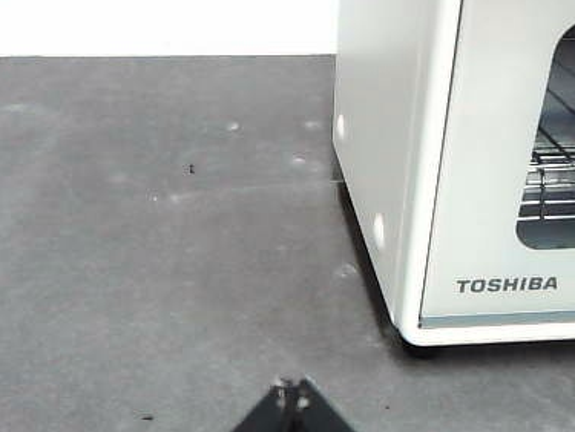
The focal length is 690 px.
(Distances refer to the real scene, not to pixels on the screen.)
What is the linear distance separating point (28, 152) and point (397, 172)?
0.313 m

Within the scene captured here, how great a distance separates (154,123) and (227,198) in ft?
0.459

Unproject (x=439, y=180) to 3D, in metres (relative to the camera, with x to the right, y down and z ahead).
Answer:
(0.052, -0.012, 0.238)

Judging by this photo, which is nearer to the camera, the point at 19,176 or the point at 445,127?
the point at 445,127

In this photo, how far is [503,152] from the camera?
0.233 metres

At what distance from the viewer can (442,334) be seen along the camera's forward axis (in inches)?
10.47

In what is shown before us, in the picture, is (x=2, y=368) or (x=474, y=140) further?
(x=2, y=368)

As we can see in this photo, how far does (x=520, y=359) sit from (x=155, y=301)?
0.549 ft

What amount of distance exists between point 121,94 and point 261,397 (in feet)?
1.259

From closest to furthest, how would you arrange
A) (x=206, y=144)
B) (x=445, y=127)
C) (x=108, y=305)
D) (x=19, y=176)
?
(x=445, y=127) → (x=108, y=305) → (x=19, y=176) → (x=206, y=144)

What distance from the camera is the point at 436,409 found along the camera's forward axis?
26.8 cm

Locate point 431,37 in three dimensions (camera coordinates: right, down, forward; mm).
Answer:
(44, -54, 216)

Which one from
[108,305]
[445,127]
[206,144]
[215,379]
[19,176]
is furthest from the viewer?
[206,144]

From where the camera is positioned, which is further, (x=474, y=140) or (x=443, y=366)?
(x=443, y=366)

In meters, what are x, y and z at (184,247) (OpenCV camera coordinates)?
(-0.055, 0.017, 0.372)

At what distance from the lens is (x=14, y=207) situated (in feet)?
1.342

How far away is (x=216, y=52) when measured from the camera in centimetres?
69.9

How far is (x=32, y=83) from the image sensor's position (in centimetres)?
61.3

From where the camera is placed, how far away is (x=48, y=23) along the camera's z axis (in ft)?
2.220

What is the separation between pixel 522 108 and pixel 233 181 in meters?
0.243

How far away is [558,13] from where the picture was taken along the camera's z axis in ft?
0.698

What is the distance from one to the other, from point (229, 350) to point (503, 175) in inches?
5.35

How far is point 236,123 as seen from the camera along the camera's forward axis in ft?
1.751
